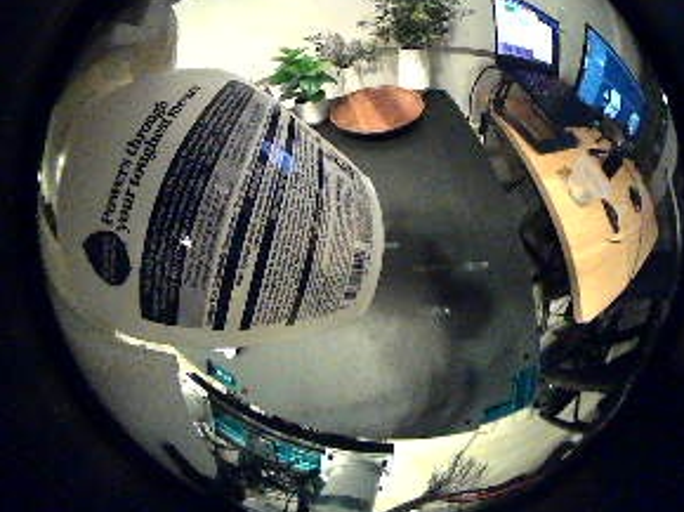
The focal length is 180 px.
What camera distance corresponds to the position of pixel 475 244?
244 millimetres

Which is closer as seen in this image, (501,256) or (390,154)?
(501,256)

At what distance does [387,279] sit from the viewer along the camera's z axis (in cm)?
27.1

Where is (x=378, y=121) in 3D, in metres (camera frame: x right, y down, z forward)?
(0.083, -0.314, 0.332)

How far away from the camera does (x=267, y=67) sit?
1.306 ft

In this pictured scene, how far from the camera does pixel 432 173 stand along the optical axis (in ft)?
0.978

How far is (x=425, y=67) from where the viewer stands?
0.270m

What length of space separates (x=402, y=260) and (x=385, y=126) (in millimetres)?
305

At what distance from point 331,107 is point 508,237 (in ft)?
1.745

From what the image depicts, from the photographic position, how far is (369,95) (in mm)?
379

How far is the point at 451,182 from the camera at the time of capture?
28.1cm

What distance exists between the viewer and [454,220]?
0.866 feet

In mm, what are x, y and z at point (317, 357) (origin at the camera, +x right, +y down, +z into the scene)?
(-40, 159, 267)

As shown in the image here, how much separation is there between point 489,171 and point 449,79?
1.530ft

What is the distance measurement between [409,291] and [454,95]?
74.0 cm

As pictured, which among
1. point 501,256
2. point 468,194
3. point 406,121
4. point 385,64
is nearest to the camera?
point 501,256

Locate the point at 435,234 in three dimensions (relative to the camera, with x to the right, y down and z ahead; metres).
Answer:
(0.153, -0.029, 0.267)

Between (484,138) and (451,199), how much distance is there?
272 mm

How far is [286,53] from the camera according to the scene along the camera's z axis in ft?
0.806

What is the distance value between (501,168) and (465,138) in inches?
29.92

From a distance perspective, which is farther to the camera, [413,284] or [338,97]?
[338,97]

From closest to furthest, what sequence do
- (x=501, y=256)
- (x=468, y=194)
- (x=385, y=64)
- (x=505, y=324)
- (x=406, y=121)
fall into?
(x=505, y=324) → (x=501, y=256) → (x=468, y=194) → (x=406, y=121) → (x=385, y=64)

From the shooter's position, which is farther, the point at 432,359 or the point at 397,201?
the point at 397,201
